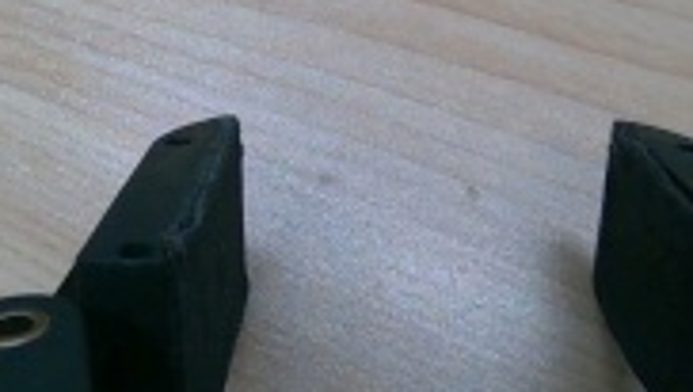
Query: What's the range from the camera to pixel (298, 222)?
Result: ~113 mm
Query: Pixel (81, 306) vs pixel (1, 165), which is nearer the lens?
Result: Pixel (81, 306)
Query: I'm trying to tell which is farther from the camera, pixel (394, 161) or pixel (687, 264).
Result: Pixel (394, 161)
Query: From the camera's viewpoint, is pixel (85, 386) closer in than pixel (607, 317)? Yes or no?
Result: Yes
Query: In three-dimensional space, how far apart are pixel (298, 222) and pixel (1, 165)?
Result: ~43 mm
